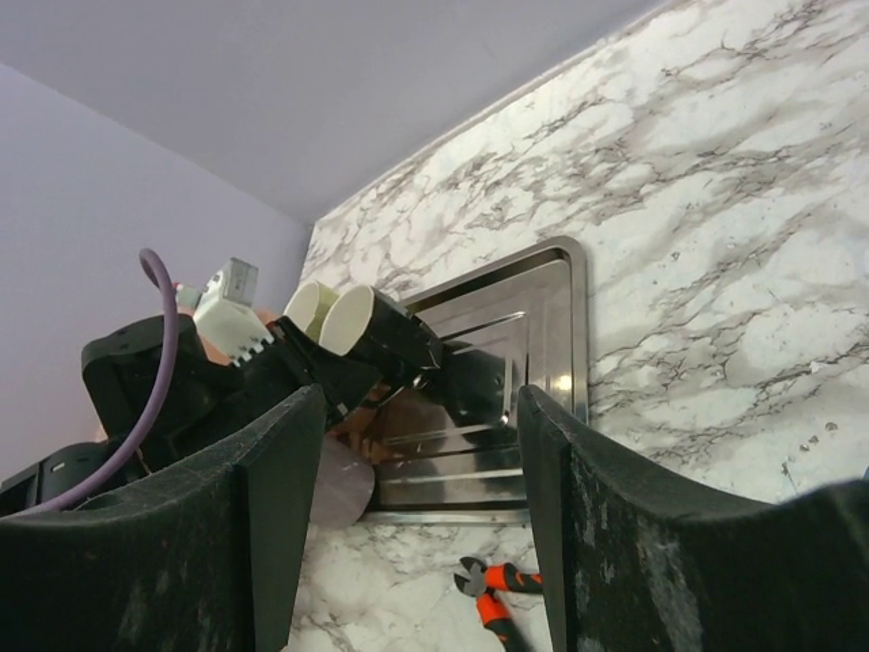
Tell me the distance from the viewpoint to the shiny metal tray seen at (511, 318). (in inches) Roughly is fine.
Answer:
around 21 inches
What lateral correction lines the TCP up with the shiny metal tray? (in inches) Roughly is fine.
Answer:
right 3 inches
